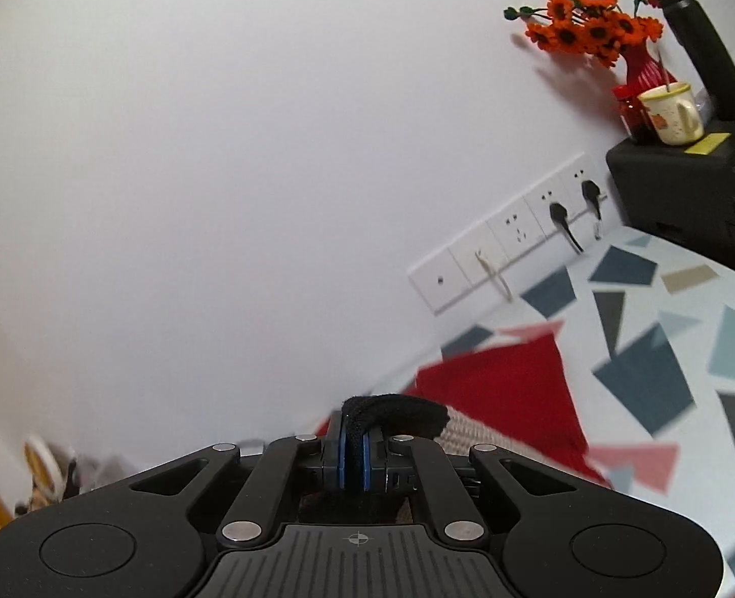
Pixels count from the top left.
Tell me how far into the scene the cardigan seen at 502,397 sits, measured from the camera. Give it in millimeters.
It's 424 millimeters away.
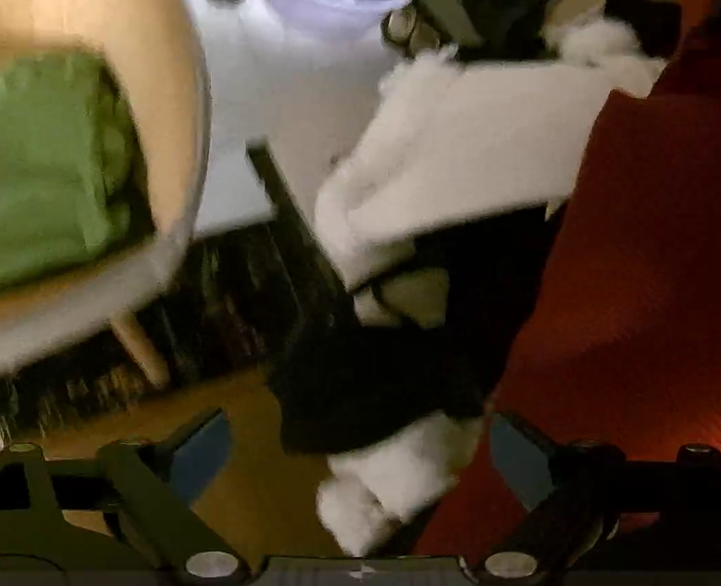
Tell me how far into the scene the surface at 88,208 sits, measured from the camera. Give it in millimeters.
It's 394 millimeters away.
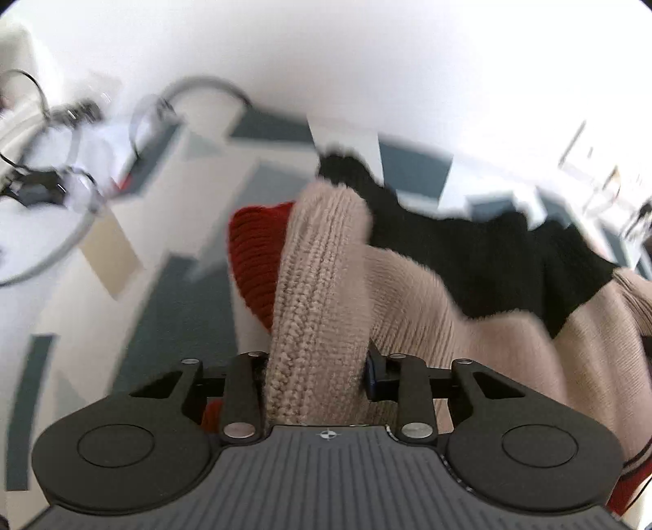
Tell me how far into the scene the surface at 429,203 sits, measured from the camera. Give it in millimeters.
It's 320 millimeters away.
